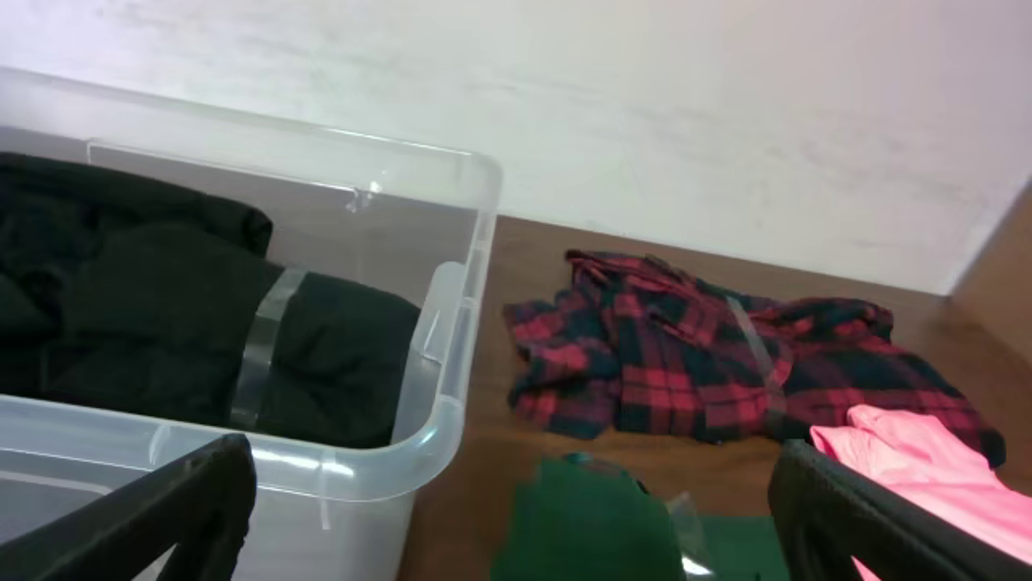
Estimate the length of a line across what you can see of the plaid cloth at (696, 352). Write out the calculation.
Actual size ≈ 32.9 cm
Endpoints: (513, 340), (933, 368)
Size in the image = √((933 - 513)² + (368 - 340)²) = 421 px
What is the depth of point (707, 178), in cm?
58.8
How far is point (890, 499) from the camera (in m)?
0.070
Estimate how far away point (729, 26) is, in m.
0.513
